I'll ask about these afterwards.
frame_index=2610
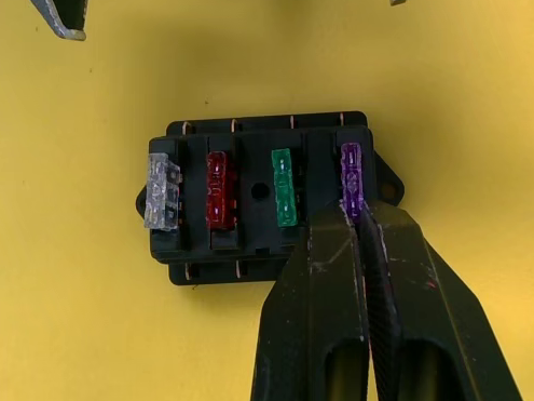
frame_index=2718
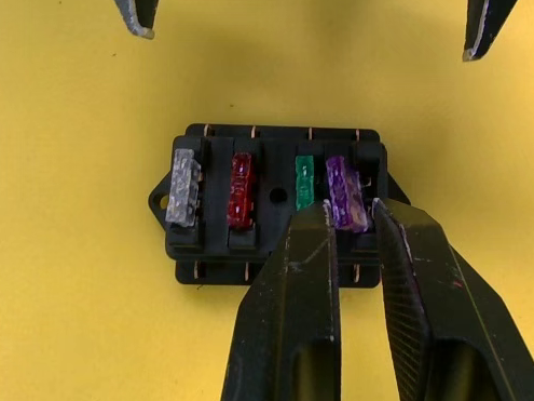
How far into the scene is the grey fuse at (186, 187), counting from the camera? 116 millimetres.
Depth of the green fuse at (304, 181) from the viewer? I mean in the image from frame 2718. 124 millimetres.
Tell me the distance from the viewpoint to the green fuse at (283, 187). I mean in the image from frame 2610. 111 millimetres.
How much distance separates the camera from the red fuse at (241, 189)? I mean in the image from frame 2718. 121 millimetres.
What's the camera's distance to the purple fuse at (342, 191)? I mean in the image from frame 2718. 119 millimetres.
